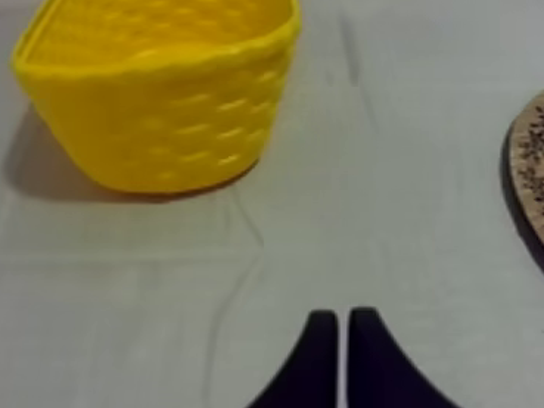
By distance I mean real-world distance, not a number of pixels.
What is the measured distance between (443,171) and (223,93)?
176 mm

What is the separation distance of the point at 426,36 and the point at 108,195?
35.8cm

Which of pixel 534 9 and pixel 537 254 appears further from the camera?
pixel 534 9

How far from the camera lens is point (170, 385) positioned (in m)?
0.30

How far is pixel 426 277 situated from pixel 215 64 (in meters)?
0.18

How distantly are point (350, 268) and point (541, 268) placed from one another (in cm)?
12.6

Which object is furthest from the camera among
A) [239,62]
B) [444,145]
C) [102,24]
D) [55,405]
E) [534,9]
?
[534,9]

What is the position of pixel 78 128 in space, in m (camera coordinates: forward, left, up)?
(0.352, 0.125, 0.049)

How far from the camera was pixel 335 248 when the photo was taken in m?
0.36

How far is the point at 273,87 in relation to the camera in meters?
0.36

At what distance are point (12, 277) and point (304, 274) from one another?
20.0 cm

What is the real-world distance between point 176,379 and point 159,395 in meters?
0.01

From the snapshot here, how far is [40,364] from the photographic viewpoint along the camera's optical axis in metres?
0.31

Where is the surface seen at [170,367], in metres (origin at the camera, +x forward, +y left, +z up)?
(0.308, 0.058, -0.091)

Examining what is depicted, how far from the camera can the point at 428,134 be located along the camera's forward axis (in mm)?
444

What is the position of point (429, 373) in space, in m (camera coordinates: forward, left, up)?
(0.295, -0.086, -0.093)

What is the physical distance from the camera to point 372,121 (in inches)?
18.08

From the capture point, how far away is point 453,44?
545mm

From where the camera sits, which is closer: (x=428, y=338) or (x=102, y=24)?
(x=428, y=338)

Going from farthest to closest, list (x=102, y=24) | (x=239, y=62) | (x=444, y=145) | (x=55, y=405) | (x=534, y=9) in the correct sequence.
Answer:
(x=534, y=9)
(x=102, y=24)
(x=444, y=145)
(x=239, y=62)
(x=55, y=405)

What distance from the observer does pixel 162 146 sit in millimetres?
362

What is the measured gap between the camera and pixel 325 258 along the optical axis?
0.36 meters

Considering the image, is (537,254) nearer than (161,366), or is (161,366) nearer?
(161,366)
